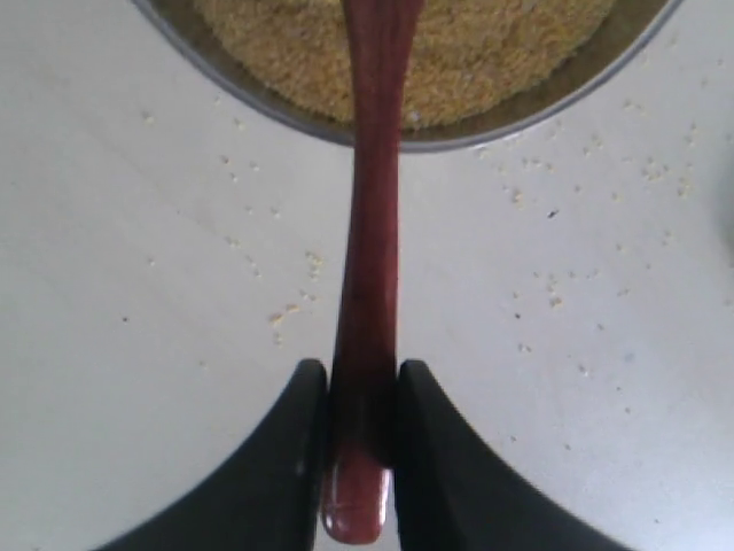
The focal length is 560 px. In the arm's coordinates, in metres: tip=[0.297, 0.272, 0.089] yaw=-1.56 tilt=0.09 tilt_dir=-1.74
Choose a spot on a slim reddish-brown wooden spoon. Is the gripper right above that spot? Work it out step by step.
Slim reddish-brown wooden spoon: at (381, 25)
Going straight down, the gripper lands at: (362, 400)
Offset right in the image ≈ 0.002 m
Offset up in the image ≈ 0.074 m
Image right, in the arm's axes = (cos(yaw), sin(yaw)) = (cos(-1.56), sin(-1.56)) = (0.011, -1.000)
Image up, in the arm's axes = (-sin(yaw), cos(yaw)) = (1.000, 0.011)
Move = offset right × image right + offset up × image up = 0.002 × (0.011, -1.000) + 0.074 × (1.000, 0.011) = (0.074, -0.001) m
Target = tip + move = (0.297, 0.272) + (0.074, -0.001) = (0.371, 0.271) m
Distance to move = √(0.074² + (-0.001)²) = 0.074 m
Lined up (within 0.02 m)? 0.074 ≥ 0.02, so no
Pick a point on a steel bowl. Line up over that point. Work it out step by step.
Steel bowl: at (633, 22)
Going straight down, the gripper lands at: (362, 400)
Offset right in the image ≈ 0.064 m
Offset up in the image ≈ 0.076 m
Image right, in the arm's axes = (cos(yaw), sin(yaw)) = (cos(-1.56), sin(-1.56)) = (0.011, -1.000)
Image up, in the arm's axes = (-sin(yaw), cos(yaw)) = (1.000, 0.011)
Move = offset right × image right + offset up × image up = 0.064 × (0.011, -1.000) + 0.076 × (1.000, 0.011) = (0.077, -0.063) m
Target = tip + move = (0.297, 0.272) + (0.077, -0.063) = (0.374, 0.209) m
Distance to move = √(0.077² + (-0.063)²) = 0.099 m
Lined up already (within 0.02 m)? 0.099 ≥ 0.02, so no
